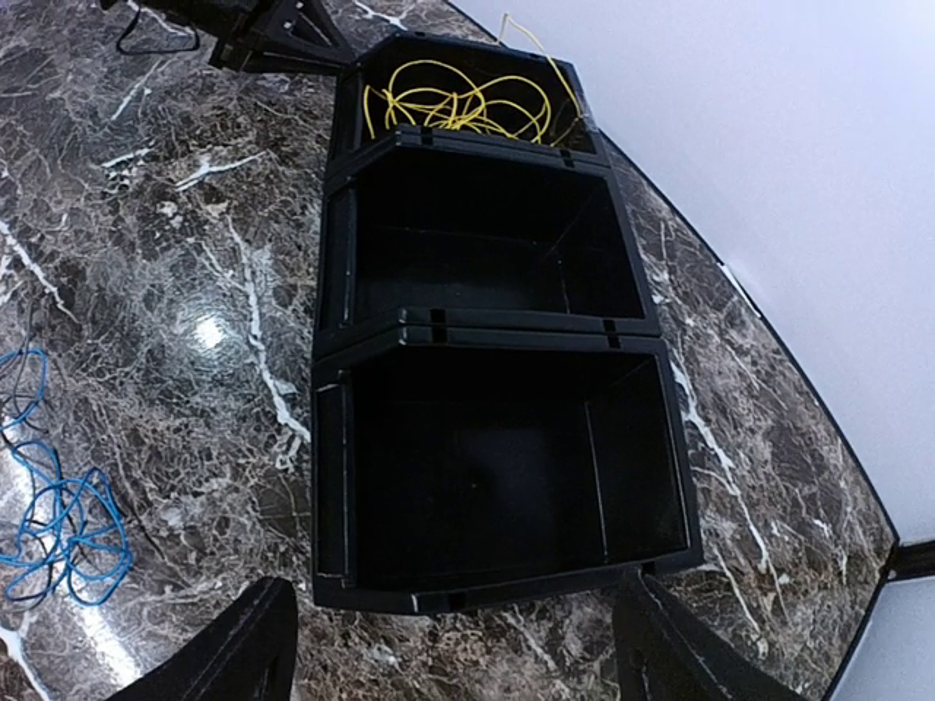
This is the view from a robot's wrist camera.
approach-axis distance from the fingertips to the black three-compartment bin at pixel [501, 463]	16.5 cm.
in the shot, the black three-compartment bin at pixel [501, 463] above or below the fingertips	Above.
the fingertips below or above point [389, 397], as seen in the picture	Below.
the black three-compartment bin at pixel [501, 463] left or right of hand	Right.
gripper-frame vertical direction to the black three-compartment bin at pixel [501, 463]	Down.
